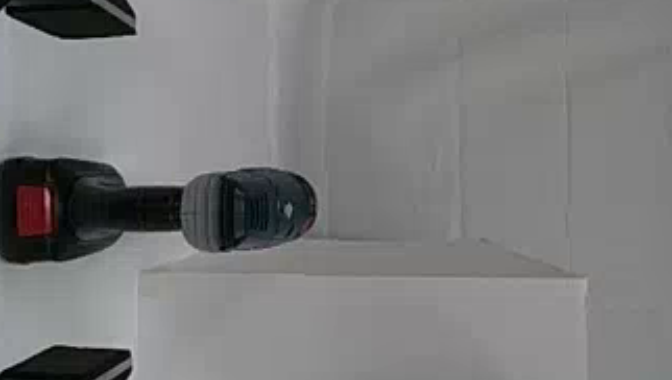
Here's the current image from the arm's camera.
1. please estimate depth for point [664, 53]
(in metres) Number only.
0.941
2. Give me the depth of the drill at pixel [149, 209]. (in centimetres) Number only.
27.0
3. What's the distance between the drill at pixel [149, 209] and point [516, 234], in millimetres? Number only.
848
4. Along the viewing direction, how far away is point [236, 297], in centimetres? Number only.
41.1
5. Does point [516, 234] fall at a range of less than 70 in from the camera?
yes
